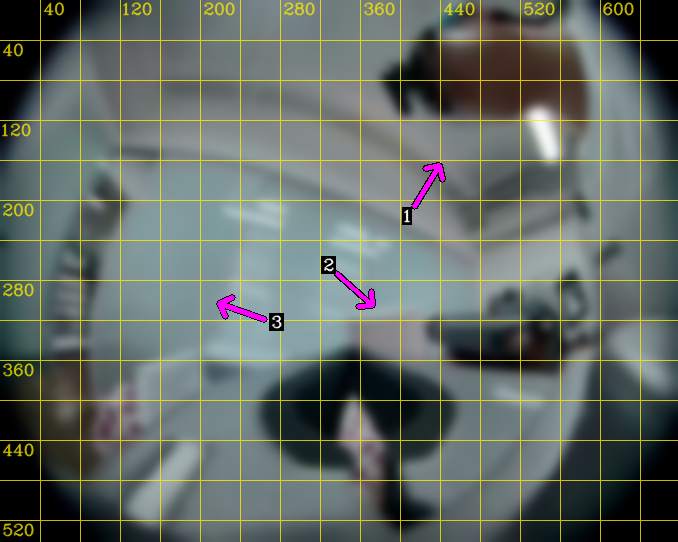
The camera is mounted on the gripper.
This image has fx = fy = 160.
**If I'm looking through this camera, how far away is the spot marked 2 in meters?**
1.29 m

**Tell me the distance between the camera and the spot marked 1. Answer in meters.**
1.74 m

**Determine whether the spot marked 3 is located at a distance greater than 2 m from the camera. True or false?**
False

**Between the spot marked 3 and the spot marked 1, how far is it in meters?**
2.81 m

